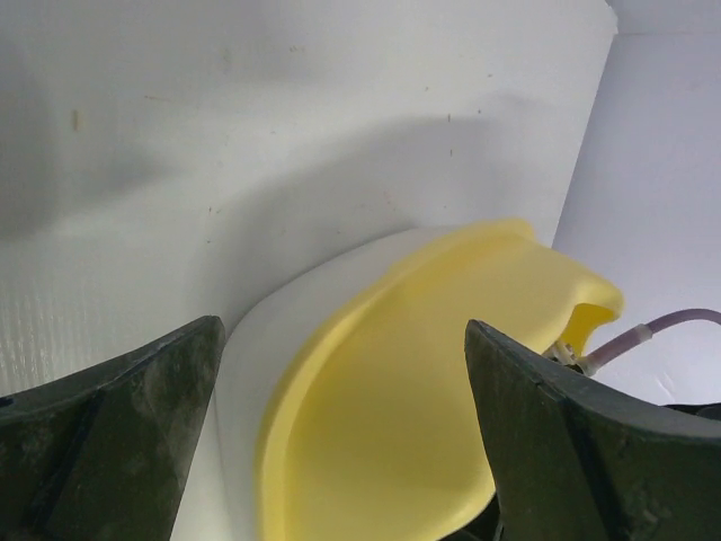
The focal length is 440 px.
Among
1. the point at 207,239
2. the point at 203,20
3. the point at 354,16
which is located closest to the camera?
the point at 203,20

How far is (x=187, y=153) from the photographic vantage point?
7.88 inches

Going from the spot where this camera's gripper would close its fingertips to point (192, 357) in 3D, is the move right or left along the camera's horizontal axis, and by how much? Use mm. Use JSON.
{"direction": "left", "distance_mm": 43}

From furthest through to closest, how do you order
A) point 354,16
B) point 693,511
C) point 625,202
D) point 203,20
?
1. point 625,202
2. point 354,16
3. point 203,20
4. point 693,511

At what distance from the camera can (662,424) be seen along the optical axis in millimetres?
75

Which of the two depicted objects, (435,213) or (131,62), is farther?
(435,213)

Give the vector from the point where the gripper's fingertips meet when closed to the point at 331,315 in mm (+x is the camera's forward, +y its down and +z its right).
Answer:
(35, -2, -13)

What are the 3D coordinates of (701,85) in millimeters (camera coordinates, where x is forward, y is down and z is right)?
(559, -241, 438)

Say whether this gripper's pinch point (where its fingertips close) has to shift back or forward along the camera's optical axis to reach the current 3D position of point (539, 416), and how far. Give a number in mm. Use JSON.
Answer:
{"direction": "back", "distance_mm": 45}

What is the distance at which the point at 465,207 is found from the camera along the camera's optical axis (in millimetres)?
416

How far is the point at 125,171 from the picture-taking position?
182mm

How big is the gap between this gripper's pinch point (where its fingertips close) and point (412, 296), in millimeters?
54

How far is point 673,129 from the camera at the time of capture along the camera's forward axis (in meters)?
0.582

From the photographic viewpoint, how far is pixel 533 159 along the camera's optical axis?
1.644 feet

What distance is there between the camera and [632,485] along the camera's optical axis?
0.245 feet

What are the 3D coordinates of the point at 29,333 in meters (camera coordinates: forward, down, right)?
(0.175, 0.024, -0.132)

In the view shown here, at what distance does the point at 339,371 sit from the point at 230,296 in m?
0.096

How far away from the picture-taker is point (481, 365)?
5.42 inches

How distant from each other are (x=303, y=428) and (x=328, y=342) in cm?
3.5

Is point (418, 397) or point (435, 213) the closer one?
point (418, 397)

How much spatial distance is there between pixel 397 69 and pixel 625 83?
495 millimetres

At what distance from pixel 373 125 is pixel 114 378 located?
0.237 m

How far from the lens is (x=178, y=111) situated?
191 millimetres

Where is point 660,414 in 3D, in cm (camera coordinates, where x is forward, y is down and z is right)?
(8.2, 2.7, 5.7)

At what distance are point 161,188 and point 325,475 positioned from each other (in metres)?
0.140

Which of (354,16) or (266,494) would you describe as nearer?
(266,494)

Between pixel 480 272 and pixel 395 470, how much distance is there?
4.21 inches
